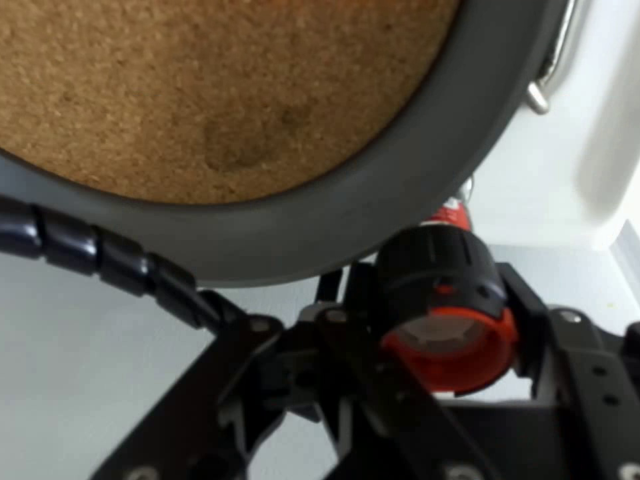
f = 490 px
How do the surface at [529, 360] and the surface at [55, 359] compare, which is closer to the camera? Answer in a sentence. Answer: That would be the surface at [529, 360].
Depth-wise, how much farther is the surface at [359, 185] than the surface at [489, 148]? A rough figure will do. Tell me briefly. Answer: Something like 34 mm.
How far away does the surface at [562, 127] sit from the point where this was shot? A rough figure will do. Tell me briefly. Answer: 212 mm, roughly.
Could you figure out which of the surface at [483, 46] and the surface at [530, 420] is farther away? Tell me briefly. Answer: Farther: the surface at [483, 46]
